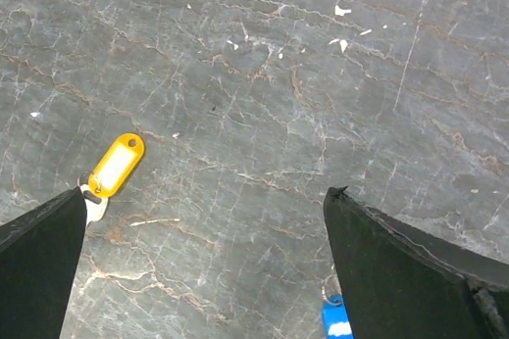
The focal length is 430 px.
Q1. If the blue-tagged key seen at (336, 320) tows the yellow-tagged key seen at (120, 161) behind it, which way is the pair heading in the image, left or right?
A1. right

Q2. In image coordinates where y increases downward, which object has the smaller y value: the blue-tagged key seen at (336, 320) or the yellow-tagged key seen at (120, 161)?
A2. the yellow-tagged key

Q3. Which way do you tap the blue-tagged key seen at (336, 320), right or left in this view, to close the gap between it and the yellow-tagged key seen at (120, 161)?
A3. left

